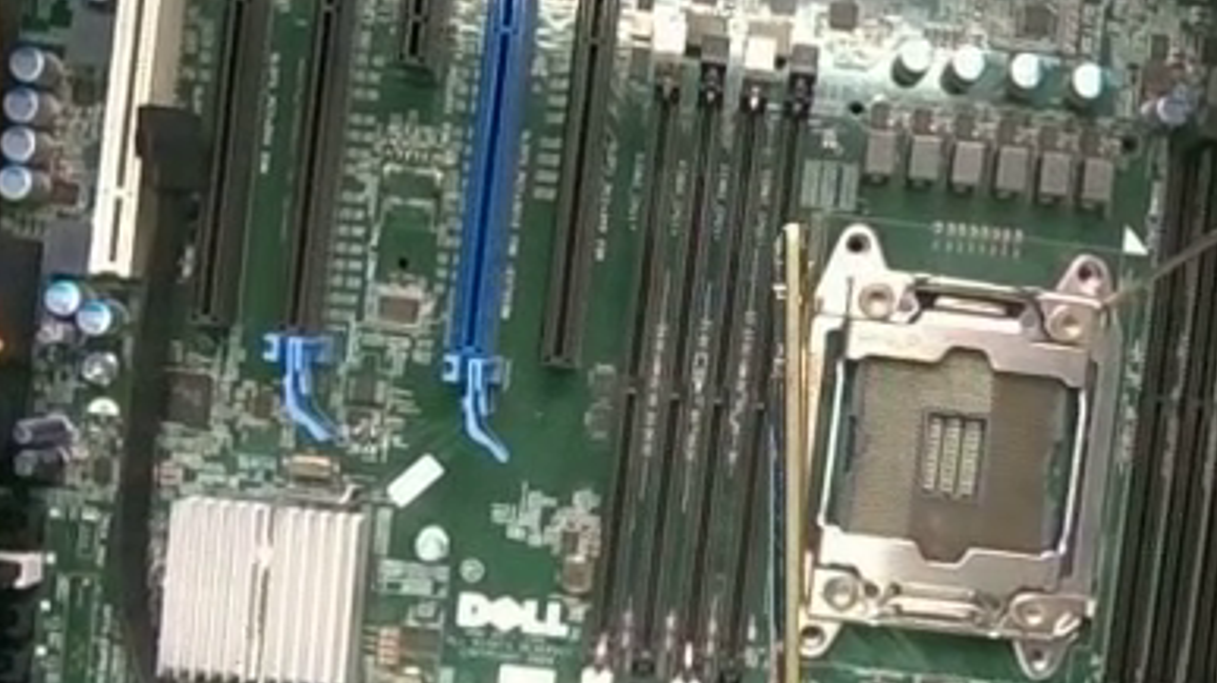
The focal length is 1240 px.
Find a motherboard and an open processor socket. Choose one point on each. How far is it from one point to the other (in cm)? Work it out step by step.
Motherboard: pixel (517, 517), depth ~ 29.7 cm
Open processor socket: pixel (960, 432), depth ~ 29.7 cm
Gap in the image plane ~ 10.8 cm
Depth gap = 29.7 - 29.7 = 0.0 cm
Total distance = sqrt(gap in the image plane**2 + depth gap**2) = sqrt(10.8**2 + 0.0**2) = 10.8 cm
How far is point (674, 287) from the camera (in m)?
0.295
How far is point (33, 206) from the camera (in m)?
0.289
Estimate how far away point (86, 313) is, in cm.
28.4
